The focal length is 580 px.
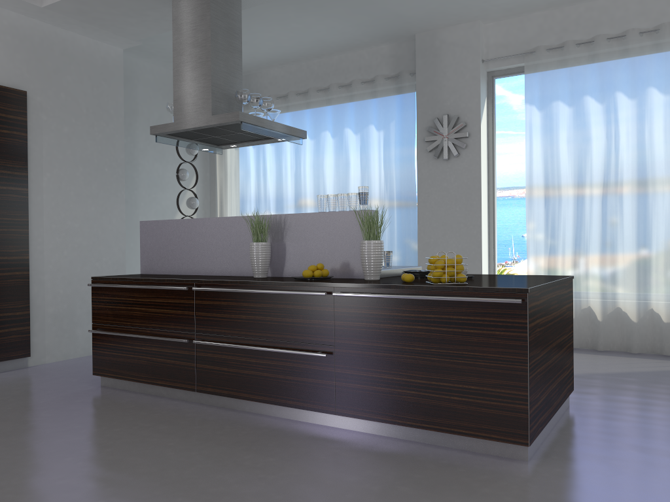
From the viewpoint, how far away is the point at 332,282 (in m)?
3.38

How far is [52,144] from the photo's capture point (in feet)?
18.1

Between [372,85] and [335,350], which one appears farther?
[372,85]

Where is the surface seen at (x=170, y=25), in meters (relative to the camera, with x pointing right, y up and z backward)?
(-1.57, 2.16, -5.54)

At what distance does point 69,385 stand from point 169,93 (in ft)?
15.1

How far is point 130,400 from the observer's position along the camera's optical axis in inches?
160

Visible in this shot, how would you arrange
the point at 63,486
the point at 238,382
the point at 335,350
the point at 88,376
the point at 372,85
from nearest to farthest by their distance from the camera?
the point at 63,486, the point at 335,350, the point at 238,382, the point at 88,376, the point at 372,85

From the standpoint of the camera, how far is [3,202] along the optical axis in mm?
5044

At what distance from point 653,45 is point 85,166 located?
5634mm

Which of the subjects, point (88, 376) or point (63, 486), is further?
point (88, 376)

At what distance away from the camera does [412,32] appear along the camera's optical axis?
6604mm

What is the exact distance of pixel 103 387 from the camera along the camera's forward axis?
4.47 m

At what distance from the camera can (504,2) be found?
5.81 metres

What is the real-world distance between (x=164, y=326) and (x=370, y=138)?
3.92m

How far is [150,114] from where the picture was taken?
761cm

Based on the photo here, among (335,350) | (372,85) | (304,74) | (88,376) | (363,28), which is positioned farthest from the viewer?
(304,74)

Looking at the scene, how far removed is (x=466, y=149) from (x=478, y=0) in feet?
4.92

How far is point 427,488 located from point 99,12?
487cm

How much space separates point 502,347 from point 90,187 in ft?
15.1

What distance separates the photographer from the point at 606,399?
3.96 m

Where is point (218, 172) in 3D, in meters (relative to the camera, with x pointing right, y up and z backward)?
(-1.67, 1.13, -8.30)

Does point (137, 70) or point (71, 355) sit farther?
point (137, 70)

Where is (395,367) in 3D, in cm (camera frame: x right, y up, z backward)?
(33, -63, -314)
